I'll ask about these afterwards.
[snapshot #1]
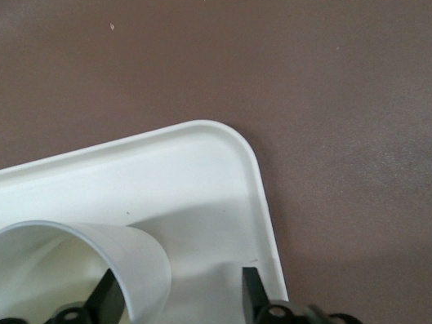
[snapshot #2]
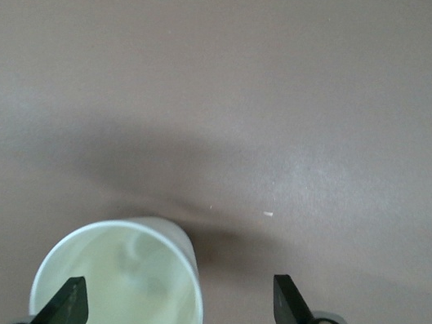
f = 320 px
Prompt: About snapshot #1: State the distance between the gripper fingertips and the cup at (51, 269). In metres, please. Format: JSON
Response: {"result_m": 0.071}

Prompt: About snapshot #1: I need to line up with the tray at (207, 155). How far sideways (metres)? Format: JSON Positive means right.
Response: {"right_m": 0.015}

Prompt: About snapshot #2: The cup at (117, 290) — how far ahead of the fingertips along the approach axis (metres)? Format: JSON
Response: {"result_m": 0.035}

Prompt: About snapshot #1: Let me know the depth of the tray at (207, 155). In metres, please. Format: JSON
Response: {"result_m": 0.187}

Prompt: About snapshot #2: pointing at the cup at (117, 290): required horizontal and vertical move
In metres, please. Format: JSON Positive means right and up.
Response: {"right_m": -0.043, "up_m": -0.024}

